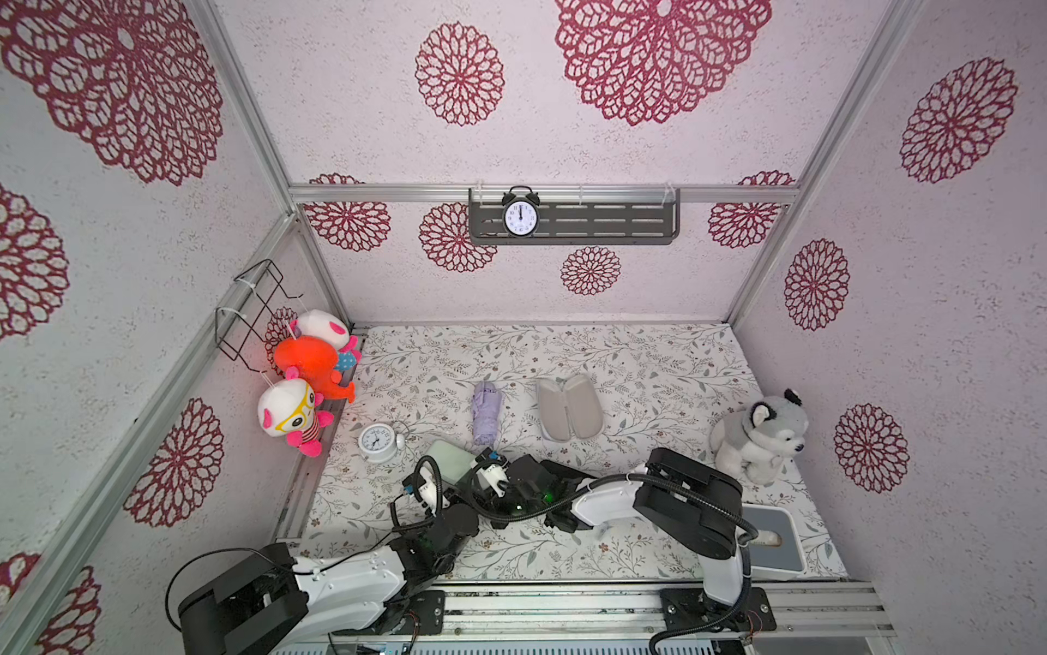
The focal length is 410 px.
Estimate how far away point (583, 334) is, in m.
1.224
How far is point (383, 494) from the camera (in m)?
0.907
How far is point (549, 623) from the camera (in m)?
0.747
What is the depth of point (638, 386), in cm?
109.8
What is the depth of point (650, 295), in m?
1.221
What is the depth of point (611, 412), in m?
1.045
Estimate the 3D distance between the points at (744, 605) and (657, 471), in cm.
28.8
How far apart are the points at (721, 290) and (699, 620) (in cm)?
86.8
